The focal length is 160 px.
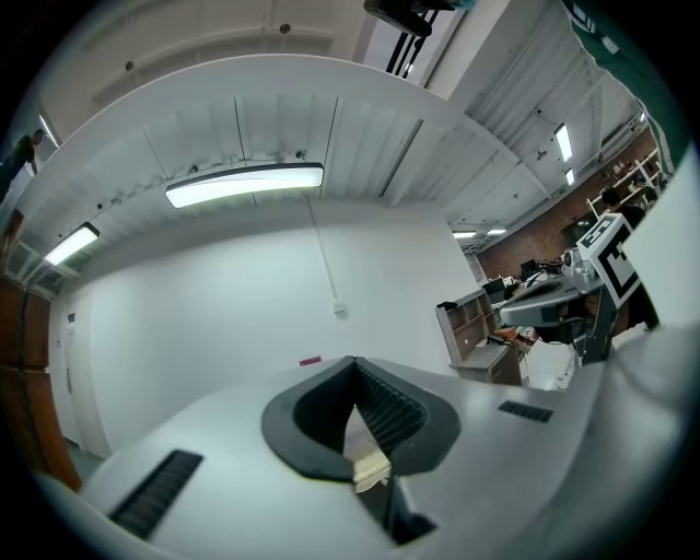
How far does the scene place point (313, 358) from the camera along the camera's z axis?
3.674 ft

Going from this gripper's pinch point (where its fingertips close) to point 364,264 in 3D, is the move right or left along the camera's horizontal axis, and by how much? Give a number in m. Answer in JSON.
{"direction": "right", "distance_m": 0.132}

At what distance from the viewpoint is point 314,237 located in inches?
59.24

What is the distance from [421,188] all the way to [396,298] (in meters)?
1.554

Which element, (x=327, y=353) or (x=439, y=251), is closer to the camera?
(x=327, y=353)

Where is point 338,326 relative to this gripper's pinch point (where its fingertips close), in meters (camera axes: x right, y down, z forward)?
(-0.098, 0.329, 1.175)

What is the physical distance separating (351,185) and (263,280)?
52.27 inches

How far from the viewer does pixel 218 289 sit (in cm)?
112.9

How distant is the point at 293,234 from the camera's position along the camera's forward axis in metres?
1.465

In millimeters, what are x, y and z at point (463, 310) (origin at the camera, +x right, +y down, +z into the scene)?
(1199, 333, 1533)

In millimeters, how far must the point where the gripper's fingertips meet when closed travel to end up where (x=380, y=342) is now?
1322

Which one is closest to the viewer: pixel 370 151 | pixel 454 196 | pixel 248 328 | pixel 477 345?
pixel 248 328

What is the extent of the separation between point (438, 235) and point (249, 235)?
214.4cm

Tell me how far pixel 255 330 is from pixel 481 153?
3.115 m

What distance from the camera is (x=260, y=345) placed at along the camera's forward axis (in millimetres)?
1088

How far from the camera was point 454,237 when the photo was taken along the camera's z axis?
6.683 feet

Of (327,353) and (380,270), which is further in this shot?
(380,270)

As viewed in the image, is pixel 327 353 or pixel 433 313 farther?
pixel 433 313

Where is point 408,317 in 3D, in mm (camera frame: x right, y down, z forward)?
(543, 363, 1458)

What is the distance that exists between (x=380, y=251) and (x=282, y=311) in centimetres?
106.5

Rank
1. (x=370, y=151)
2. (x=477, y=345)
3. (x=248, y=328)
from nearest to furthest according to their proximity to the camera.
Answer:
(x=248, y=328) < (x=370, y=151) < (x=477, y=345)

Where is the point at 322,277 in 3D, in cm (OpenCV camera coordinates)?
(-23.6, -1.2, 139.1)

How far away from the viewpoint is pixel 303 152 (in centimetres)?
115.8

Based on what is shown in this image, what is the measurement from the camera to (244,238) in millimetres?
1330

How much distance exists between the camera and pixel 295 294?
1.286 metres

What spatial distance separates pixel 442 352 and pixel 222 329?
1.939 meters

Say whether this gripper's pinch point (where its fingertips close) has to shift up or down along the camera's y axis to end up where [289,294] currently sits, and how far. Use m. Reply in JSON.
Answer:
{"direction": "down", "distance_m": 0.076}
